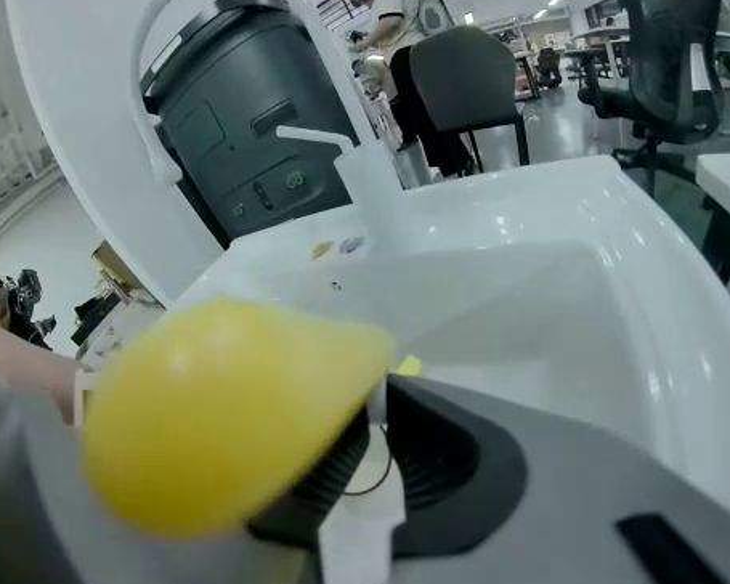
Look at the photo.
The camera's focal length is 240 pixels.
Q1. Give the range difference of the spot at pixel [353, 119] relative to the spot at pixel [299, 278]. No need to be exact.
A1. Close to -17 cm.

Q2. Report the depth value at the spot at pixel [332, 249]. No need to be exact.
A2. That's 34 cm.

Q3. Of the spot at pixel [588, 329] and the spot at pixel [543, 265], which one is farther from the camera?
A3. That's the spot at pixel [543, 265].

